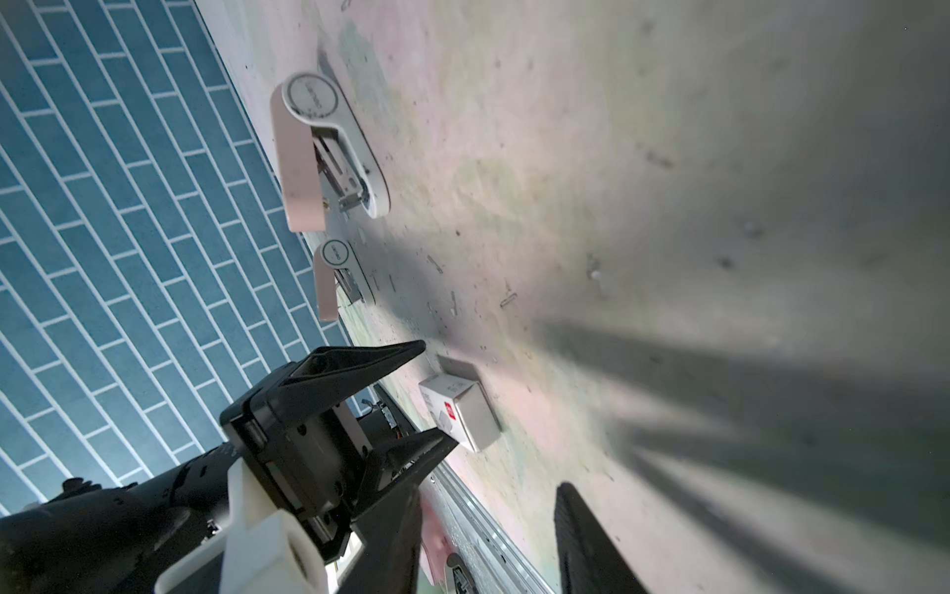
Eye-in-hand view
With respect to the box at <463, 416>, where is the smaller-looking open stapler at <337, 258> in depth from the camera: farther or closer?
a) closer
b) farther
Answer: b
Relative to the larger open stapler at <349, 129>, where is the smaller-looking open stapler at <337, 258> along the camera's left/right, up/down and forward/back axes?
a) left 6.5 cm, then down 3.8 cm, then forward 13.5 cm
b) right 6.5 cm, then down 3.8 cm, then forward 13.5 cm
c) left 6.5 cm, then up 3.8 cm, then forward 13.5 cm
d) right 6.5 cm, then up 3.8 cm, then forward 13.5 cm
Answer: a
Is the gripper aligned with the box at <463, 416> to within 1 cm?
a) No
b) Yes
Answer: a
